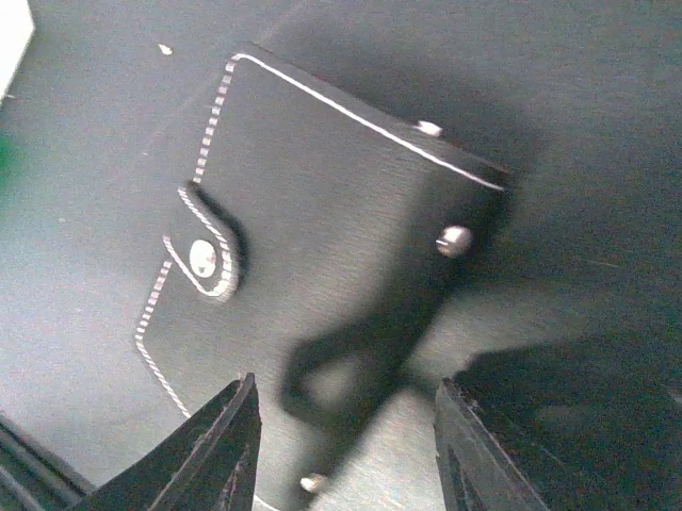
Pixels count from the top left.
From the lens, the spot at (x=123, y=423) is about one hundred ninety-five millimetres away.
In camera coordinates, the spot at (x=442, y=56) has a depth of ninety-six millimetres.
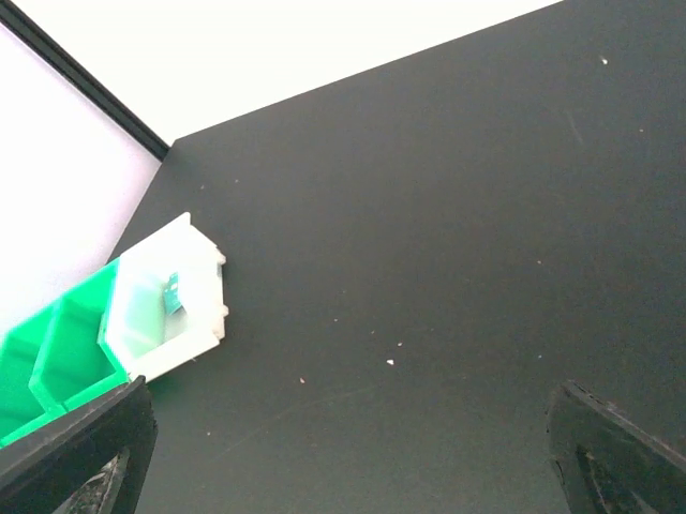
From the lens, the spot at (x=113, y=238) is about eight hundred forty-five millimetres away.
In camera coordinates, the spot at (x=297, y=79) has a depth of seven hundred thirty-six millimetres.
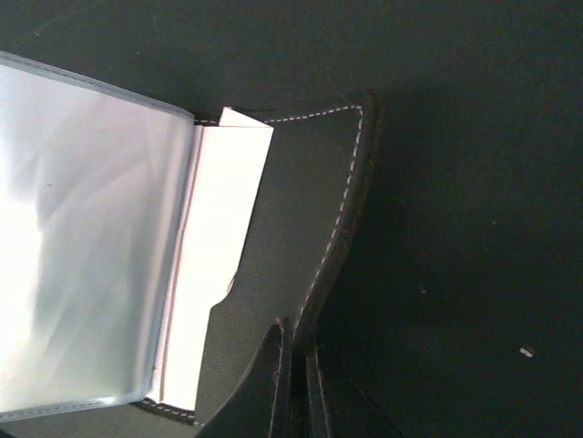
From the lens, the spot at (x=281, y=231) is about one hundred six millimetres away.
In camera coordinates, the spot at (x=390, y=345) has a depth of one hundred one millimetres.
